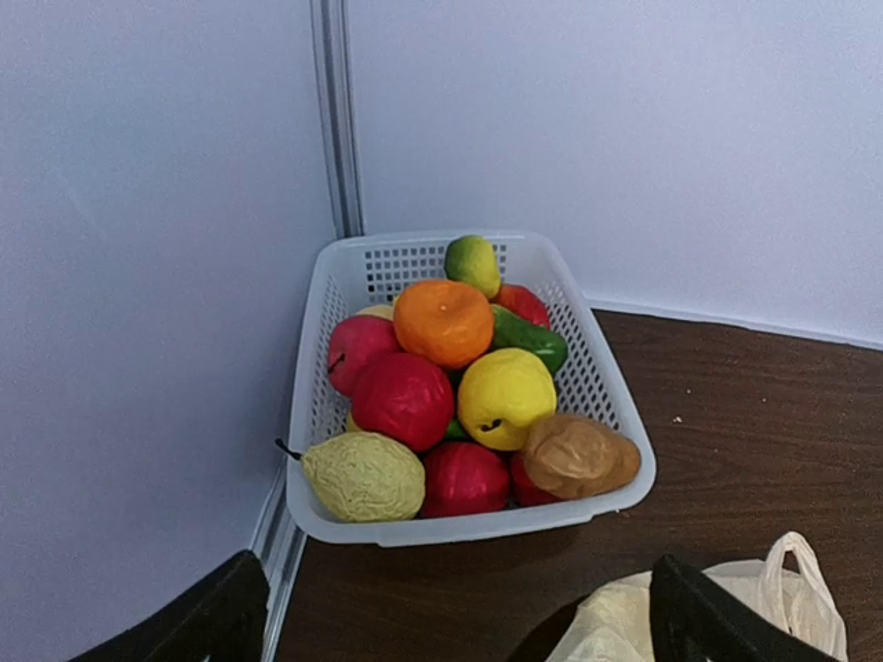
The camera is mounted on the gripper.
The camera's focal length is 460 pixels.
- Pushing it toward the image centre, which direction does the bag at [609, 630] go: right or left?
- Left.
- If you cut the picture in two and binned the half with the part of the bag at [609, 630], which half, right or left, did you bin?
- Right.
